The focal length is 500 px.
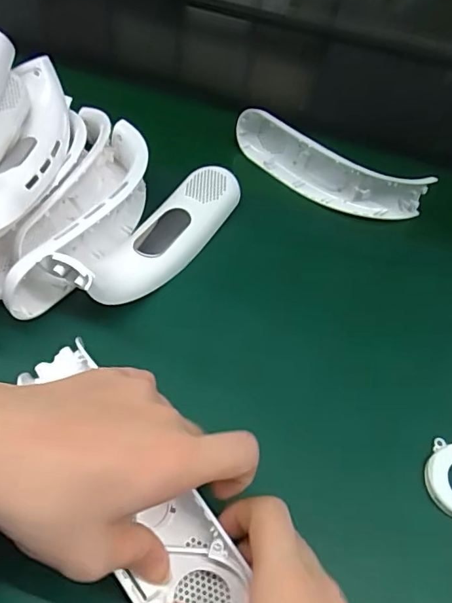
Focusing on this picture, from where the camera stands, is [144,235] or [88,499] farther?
[144,235]

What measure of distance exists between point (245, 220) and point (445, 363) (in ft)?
0.665

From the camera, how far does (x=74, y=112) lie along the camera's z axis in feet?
1.473

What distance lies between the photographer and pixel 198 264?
41.0cm

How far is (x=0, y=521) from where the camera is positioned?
7.77 inches

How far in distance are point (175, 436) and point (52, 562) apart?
0.068m

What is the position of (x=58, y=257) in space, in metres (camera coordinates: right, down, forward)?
(-0.107, -0.029, 0.322)

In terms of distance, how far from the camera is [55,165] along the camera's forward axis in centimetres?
39.2

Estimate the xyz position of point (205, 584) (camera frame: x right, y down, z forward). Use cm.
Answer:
(-1.0, 14.3, 26.1)

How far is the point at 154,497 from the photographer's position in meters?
0.220

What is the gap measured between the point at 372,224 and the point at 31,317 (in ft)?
1.001

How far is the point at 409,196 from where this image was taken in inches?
18.04

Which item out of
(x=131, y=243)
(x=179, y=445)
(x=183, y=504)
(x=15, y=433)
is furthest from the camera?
(x=131, y=243)

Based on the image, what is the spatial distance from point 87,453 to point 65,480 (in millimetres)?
12

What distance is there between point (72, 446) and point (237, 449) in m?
0.076

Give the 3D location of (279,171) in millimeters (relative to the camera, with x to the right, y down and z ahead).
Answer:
(55, -134, 502)

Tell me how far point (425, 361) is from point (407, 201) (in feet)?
0.536

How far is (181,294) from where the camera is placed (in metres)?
0.395

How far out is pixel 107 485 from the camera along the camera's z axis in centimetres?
20.9

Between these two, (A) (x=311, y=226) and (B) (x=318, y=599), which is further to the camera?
(A) (x=311, y=226)

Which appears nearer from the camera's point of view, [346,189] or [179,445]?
[179,445]

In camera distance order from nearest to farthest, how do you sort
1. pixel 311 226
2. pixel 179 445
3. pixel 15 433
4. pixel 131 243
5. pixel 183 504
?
pixel 15 433, pixel 179 445, pixel 183 504, pixel 131 243, pixel 311 226

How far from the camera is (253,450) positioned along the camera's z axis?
24.5cm
